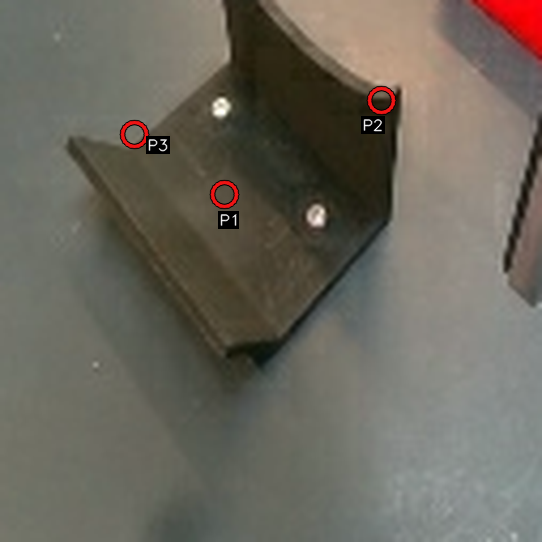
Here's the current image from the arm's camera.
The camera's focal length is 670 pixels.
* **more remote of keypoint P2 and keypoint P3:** Keypoint P3.
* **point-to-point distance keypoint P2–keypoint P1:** 9.8 cm.
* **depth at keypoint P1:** 34.6 cm.
